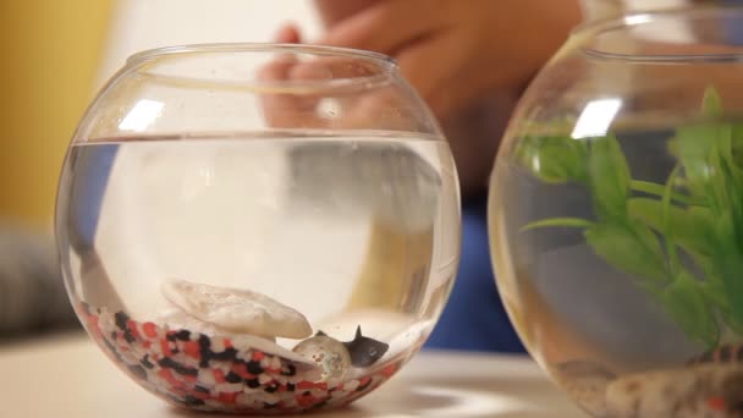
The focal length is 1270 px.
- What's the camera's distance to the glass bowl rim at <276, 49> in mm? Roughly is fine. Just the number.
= 508
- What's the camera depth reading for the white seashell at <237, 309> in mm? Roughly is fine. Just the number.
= 498
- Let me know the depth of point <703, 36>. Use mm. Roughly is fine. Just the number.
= 474
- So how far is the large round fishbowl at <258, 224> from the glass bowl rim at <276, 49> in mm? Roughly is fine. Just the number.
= 71
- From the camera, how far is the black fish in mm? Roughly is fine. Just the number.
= 518
